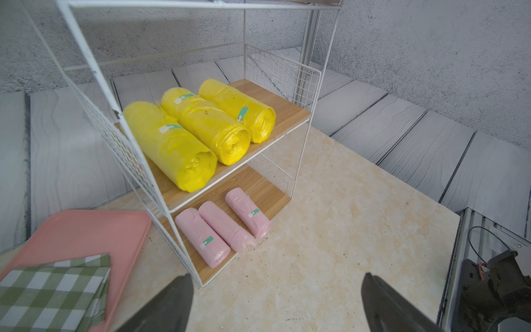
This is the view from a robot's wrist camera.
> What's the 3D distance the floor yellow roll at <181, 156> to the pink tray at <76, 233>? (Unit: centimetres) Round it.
41 centimetres
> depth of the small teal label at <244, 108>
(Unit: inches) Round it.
10 inches
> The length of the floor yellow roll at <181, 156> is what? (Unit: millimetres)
138 millimetres
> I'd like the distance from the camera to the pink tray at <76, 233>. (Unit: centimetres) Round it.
40 centimetres
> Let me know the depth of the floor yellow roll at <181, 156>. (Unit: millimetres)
192 millimetres
